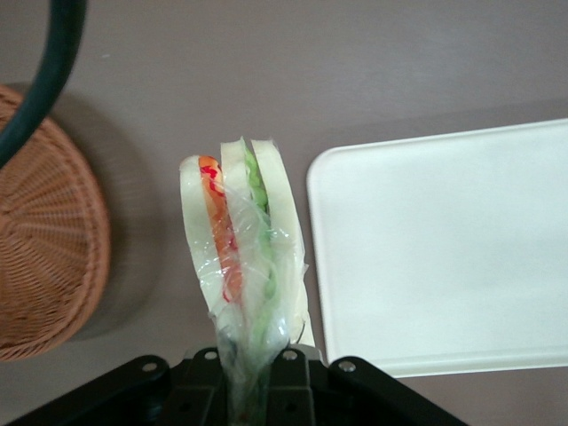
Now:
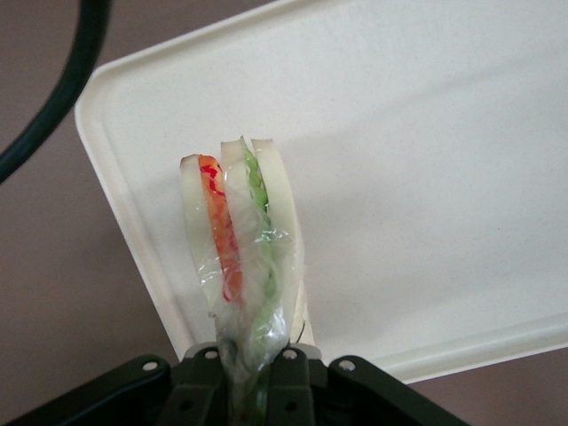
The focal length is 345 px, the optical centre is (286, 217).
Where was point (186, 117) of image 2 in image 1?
[370, 182]
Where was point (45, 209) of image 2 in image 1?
hidden
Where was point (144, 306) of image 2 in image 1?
hidden
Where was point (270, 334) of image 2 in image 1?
moved
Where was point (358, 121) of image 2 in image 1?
[474, 203]
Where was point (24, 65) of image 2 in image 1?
[277, 132]
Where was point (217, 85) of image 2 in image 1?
[394, 167]
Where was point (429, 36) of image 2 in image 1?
[528, 164]
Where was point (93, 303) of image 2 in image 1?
hidden
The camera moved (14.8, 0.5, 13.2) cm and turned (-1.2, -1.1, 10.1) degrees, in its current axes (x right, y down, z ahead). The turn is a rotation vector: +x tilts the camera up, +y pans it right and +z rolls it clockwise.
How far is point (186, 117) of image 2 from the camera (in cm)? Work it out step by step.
Match in image 1: (370, 182)
Lens distortion: small
Without the rotation = (370, 182) rotated by (1.2, 1.1, -10.1) degrees = (369, 160)
Parallax in x = 369 - 186 = 183 px
Pixels from centre = 369 - 286 = 83 px
Depth = (focal length × move right - pixels from centre × move ahead) / parallax = (345 × 14.8 - 83 × 13.2) / 183 = (5106 - 1095.6) / 183 = 4010.4 / 183 = 21.9 cm
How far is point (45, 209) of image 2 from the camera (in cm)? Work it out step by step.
Match in image 1: hidden, so can't triangulate
Estimated depth ≈ 24.1 cm
